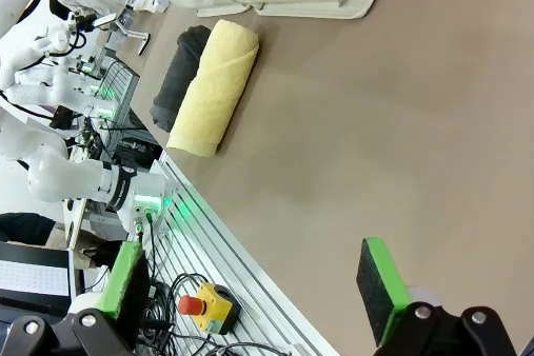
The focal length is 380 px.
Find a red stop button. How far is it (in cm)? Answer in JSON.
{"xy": [199, 304], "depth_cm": 65.8}
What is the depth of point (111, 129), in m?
1.971
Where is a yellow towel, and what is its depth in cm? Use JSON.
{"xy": [214, 86], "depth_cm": 56.5}
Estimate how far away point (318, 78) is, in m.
0.465
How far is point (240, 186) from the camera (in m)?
0.531
